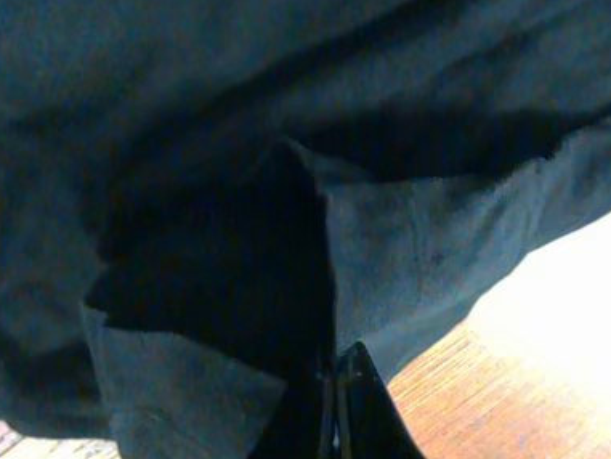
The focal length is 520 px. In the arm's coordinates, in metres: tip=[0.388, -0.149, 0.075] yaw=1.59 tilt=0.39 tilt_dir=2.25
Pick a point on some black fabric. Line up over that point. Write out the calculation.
Black fabric: at (220, 116)
Where the gripper would land: (267, 242)
Gap right in the image ≈ -0.011 m
Gap up in the image ≈ 0.038 m
Image right, in the arm's axes = (cos(yaw), sin(yaw)) = (cos(1.59), sin(1.59)) = (-0.019, 1.000)
Image up, in the arm's axes = (-sin(yaw), cos(yaw)) = (-1.000, -0.019)
Move = gap right × image right + gap up × image up = -0.011 × (-0.019, 1.000) + 0.038 × (-1.000, -0.019) = (-0.038, -0.012) m
Goal = tip + move = (0.388, -0.149) + (-0.038, -0.012) = (0.350, -0.161) m
Distance to move = √((-0.038)² + (-0.012)²) = 0.040 m
Lined up before the move (within 0.02 m)? 0.040 ≥ 0.02, so no
